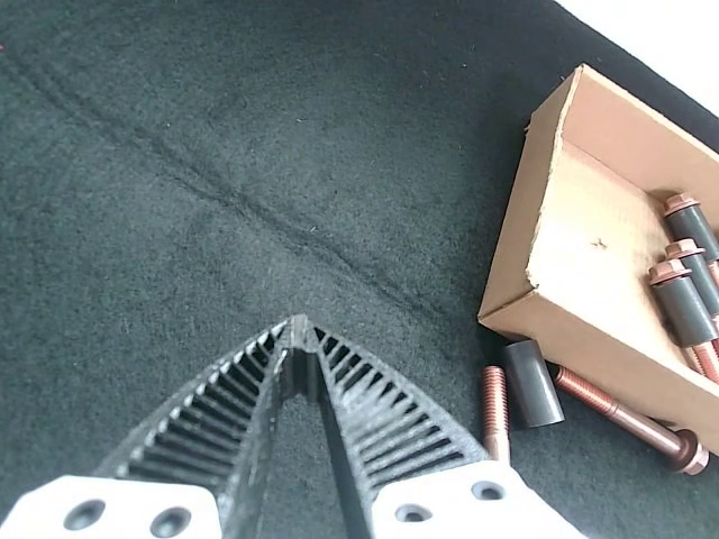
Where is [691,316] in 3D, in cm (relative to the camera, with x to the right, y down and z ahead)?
(19.5, 3.2, 29.2)

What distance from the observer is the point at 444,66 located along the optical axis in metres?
0.352

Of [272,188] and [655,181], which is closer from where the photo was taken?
[272,188]

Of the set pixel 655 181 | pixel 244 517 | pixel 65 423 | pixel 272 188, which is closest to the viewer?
pixel 244 517

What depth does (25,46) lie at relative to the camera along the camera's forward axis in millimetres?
252

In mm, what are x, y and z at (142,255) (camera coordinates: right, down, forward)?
(-87, -2, 216)

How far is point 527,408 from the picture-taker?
238mm

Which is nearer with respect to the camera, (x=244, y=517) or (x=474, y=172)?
(x=244, y=517)

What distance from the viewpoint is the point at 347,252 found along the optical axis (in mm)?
251

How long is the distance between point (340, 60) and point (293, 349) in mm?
247

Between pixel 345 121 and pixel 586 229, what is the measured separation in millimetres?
165

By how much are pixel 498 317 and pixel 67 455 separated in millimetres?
189

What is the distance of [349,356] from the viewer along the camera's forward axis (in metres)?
0.114

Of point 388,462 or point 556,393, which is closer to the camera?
point 388,462

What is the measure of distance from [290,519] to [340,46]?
268 mm

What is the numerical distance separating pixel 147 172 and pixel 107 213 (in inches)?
1.12

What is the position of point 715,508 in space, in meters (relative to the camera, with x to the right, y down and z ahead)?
(0.192, 0.130, 0.265)

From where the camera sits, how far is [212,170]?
249 mm

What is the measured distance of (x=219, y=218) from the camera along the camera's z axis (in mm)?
237

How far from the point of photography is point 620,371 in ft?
0.797

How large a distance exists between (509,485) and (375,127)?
9.82 inches

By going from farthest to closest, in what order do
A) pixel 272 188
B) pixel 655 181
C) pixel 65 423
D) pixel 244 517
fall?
pixel 655 181
pixel 272 188
pixel 65 423
pixel 244 517

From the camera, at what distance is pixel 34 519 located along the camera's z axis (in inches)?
2.79
